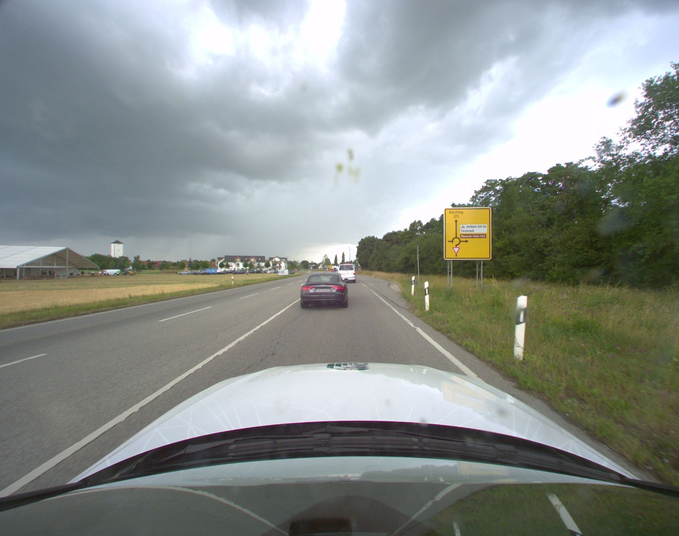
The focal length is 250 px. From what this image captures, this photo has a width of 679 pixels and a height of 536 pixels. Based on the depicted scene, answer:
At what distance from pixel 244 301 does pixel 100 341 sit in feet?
21.4

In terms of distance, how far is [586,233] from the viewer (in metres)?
14.0

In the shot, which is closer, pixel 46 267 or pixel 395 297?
pixel 395 297

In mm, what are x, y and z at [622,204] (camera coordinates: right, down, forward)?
(13688, -3027, 12482)

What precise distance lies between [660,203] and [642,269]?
362cm

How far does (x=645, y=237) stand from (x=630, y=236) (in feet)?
11.7

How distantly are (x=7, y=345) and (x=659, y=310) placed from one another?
617 inches

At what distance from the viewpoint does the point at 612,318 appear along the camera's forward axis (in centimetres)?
585

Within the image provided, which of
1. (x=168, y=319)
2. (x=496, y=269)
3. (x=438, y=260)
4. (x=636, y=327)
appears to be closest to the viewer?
(x=636, y=327)

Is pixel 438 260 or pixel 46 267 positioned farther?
pixel 46 267

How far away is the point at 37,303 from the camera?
495 inches

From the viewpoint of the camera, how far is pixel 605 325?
5352 millimetres

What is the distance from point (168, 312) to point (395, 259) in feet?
140

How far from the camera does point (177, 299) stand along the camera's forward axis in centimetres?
1437

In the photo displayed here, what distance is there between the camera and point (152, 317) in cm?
855

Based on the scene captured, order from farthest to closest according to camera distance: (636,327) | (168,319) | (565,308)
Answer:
(168,319)
(565,308)
(636,327)

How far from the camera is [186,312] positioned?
9.41 m

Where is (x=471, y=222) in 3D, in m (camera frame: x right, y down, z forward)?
(7.14, -2.43, 14.31)

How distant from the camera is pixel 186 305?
38.1 feet

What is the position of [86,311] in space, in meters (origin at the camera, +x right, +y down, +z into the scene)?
(-10.06, 1.74, 9.93)

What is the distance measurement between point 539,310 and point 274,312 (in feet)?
27.0

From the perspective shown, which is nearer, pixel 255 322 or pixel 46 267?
pixel 255 322

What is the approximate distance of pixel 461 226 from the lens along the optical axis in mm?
14353
